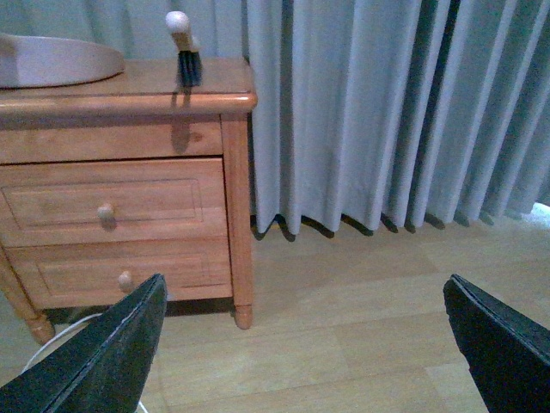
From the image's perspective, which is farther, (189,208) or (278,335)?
(278,335)

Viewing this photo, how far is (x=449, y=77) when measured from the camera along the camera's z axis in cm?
80.6

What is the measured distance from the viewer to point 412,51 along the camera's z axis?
2.610 ft

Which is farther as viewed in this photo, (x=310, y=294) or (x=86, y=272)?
(x=310, y=294)

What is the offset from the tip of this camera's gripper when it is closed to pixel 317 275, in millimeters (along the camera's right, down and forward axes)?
(109, 155, 836)

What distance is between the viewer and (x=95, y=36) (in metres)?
0.70

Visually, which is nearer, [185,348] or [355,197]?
[185,348]

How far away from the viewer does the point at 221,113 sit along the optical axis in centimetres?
47.6

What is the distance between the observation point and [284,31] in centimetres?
75.9

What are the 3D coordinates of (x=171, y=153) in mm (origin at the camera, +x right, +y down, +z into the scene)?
(-153, -85, 507)

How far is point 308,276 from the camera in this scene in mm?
933

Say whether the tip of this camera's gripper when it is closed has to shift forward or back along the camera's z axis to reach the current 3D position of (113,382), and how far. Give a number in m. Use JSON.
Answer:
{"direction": "back", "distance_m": 0.026}

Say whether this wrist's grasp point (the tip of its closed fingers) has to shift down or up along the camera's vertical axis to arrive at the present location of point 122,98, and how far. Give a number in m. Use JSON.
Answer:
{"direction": "up", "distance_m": 0.171}

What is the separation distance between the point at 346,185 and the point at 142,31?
59.3 cm

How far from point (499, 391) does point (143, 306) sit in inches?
3.45

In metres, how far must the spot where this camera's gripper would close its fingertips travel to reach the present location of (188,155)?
0.45

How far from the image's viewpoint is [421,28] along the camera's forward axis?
781 millimetres

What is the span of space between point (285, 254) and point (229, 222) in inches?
18.27

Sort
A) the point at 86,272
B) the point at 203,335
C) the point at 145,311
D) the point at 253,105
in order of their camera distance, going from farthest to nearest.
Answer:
the point at 203,335 > the point at 86,272 > the point at 253,105 > the point at 145,311

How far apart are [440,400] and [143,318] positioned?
0.73 meters

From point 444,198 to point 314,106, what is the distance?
435 millimetres

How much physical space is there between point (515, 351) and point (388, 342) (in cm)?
75.0

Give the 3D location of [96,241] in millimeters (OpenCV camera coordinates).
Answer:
(-297, 51, 569)

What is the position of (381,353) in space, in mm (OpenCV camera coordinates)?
(226, 303, 724)

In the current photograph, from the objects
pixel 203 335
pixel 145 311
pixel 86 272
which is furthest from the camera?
pixel 203 335

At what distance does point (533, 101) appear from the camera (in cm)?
83.9

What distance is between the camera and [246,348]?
72.0 cm
